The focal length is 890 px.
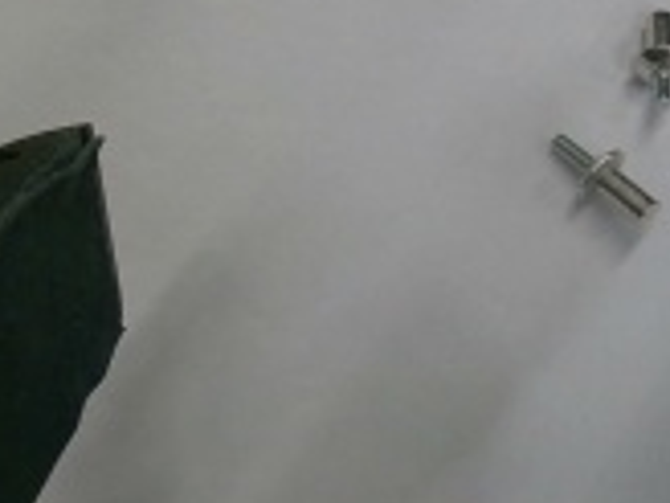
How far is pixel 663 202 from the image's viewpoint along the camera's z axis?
0.454ft

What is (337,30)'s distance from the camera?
14.1 centimetres

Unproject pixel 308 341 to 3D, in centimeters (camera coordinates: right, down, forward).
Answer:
(-0.4, 1.3, 13.1)

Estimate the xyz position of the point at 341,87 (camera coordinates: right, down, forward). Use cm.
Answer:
(0.1, -2.5, 13.9)

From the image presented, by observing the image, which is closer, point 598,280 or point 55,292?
point 55,292

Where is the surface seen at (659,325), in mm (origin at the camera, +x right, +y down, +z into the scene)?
(50, 11, 134)

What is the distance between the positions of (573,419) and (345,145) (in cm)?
5.4

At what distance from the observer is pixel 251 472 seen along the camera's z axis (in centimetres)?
12.7

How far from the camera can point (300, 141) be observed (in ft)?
0.449

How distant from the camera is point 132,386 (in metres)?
0.128

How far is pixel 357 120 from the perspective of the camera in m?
0.138

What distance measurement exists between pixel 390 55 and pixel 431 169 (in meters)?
0.020

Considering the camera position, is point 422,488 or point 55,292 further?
point 422,488

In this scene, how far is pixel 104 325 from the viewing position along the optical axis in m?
0.102

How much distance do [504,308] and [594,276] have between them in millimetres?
15

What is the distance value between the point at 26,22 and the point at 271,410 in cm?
7.0

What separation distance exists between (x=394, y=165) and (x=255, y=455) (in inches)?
1.89

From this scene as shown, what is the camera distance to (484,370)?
13.1cm

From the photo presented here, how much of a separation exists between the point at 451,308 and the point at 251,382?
1.24 inches

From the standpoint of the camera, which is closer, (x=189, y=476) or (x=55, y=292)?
(x=55, y=292)

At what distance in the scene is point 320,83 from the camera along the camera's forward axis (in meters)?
0.139
